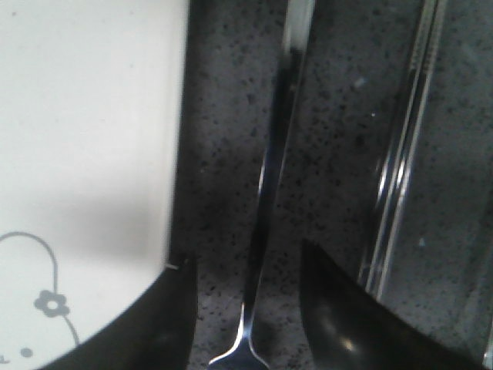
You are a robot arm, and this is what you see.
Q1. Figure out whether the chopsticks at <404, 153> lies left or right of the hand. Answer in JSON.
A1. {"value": "right"}

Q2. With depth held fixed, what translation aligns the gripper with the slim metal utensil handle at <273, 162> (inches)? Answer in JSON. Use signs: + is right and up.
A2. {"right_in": 0.3, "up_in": 1.1}

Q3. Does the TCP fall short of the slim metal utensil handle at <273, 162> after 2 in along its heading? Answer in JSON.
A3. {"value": false}

